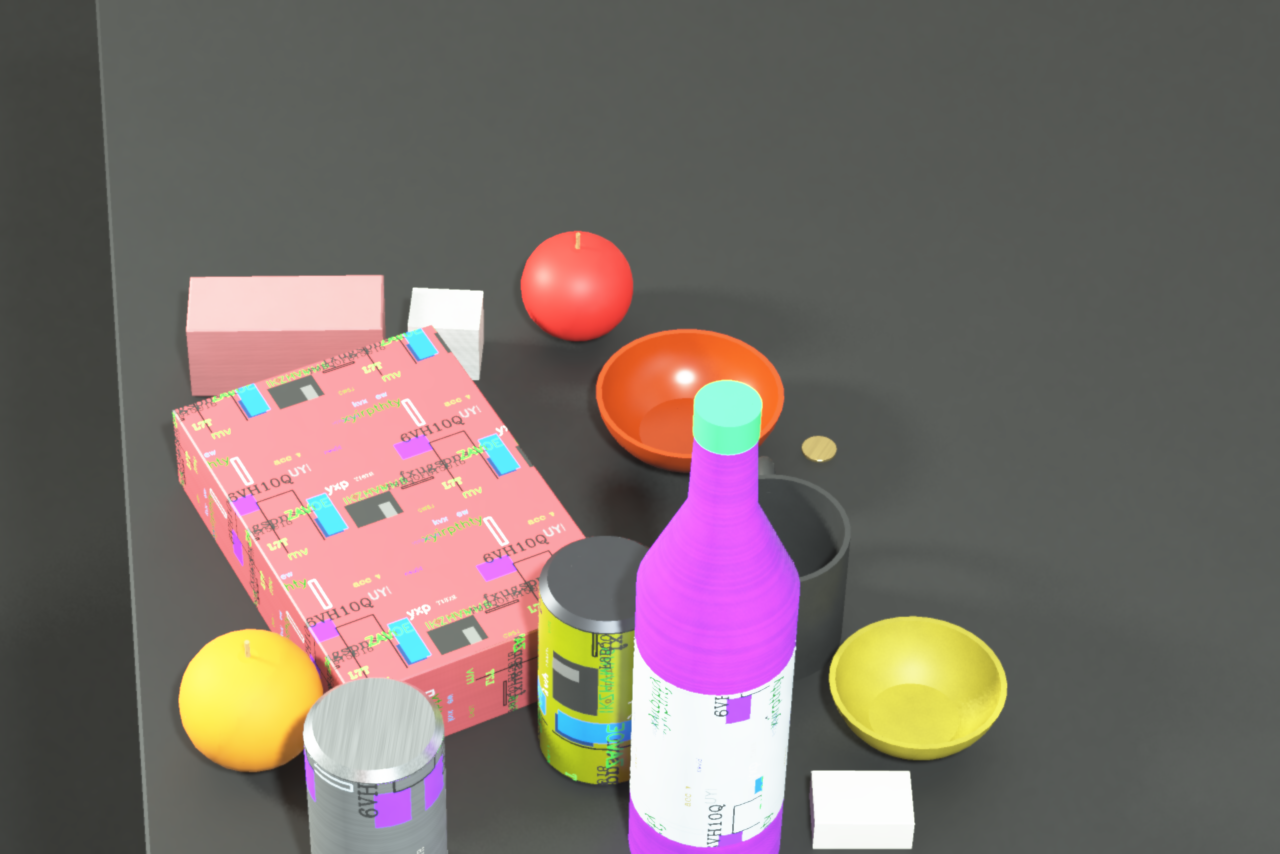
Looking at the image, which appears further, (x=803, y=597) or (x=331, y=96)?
(x=331, y=96)

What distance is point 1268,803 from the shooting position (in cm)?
178.7

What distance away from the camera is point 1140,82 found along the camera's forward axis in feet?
7.256

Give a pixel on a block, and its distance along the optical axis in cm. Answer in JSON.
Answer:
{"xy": [276, 325], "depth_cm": 195.4}

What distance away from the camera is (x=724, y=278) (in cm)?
206.8

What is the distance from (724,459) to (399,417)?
379mm

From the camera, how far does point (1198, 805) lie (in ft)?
5.856

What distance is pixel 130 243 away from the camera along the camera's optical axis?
81.85 inches

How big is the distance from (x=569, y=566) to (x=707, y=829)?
0.478ft

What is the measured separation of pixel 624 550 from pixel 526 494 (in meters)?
0.134

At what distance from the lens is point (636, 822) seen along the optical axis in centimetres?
172.9

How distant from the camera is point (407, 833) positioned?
166.1 centimetres

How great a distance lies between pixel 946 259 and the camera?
2085 mm

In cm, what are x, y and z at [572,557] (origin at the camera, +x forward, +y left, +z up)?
(173.2, 3.3, -6.4)

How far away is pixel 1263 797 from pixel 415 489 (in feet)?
1.537

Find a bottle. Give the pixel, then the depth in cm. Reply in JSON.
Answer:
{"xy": [714, 653], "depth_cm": 161.1}

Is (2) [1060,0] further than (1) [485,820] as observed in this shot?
Yes

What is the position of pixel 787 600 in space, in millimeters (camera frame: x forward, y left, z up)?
(1617, -68, -80)

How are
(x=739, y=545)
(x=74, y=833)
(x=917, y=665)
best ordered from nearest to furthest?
(x=739, y=545)
(x=917, y=665)
(x=74, y=833)
